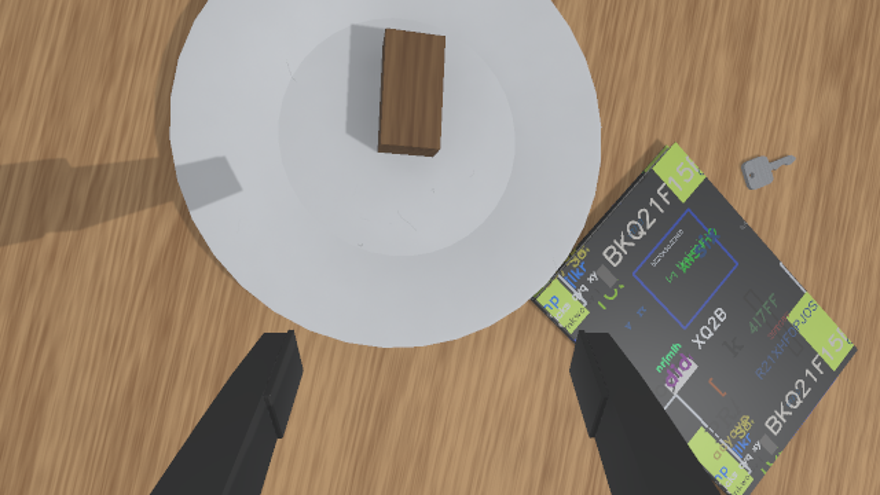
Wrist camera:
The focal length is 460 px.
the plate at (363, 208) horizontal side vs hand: left
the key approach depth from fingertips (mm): 212
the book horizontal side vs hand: right
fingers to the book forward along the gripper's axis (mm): 141
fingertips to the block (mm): 171
